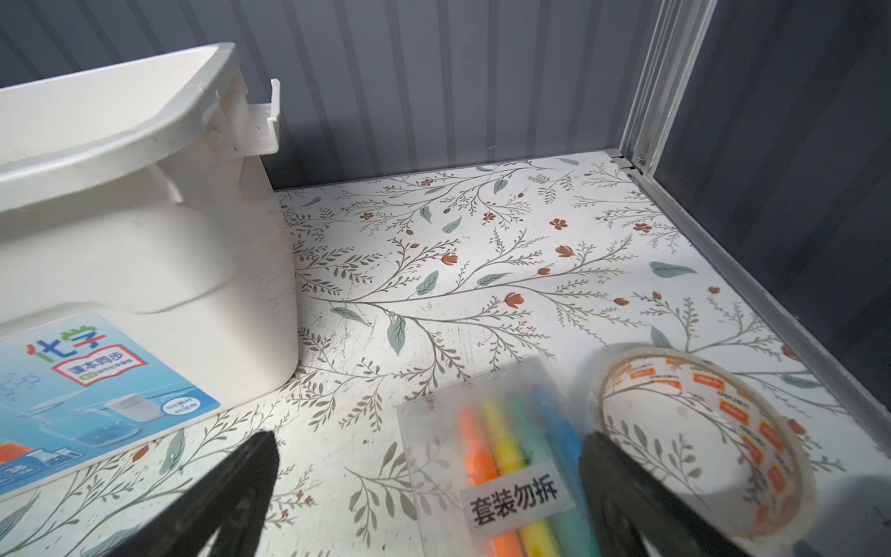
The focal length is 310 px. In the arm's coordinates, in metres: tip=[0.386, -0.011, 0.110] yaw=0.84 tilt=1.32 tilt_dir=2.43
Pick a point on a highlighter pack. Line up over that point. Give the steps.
Highlighter pack: at (490, 437)
Where the gripper would land: (444, 531)
Offset right in the picture ≈ 0.028 m
Offset up in the picture ≈ 0.035 m
Picture right, in the arm's axes = (cos(yaw), sin(yaw)) = (cos(0.84), sin(0.84)) = (0.667, 0.745)
Picture up, in the arm's axes = (-sin(yaw), cos(yaw)) = (-0.745, 0.667)
Move = offset right × picture right + offset up × picture up = 0.028 × (0.667, 0.745) + 0.035 × (-0.745, 0.667) = (-0.007, 0.044) m
New position = tip + move = (0.386, -0.011) + (-0.007, 0.044) = (0.379, 0.033) m
Distance to move = √((-0.007)² + 0.044²) = 0.045 m
Lined up before moving (within 0.02 m)? 0.045 ≥ 0.02, so no
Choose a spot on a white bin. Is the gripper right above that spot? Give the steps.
White bin: at (144, 235)
Where the gripper would land: (444, 531)
Offset right in the picture ≈ -0.106 m
Offset up in the picture ≈ 0.064 m
Picture right, in the arm's axes = (cos(yaw), sin(yaw)) = (cos(0.84), sin(0.84)) = (0.667, 0.745)
Picture up, in the arm's axes = (-sin(yaw), cos(yaw)) = (-0.745, 0.667)
Move = offset right × picture right + offset up × picture up = -0.106 × (0.667, 0.745) + 0.064 × (-0.745, 0.667) = (-0.118, -0.036) m
New position = tip + move = (0.386, -0.011) + (-0.118, -0.036) = (0.268, -0.047) m
Distance to move = √((-0.118)² + (-0.036)²) = 0.123 m
Lined up (within 0.02 m)? 0.123 ≥ 0.02, so no
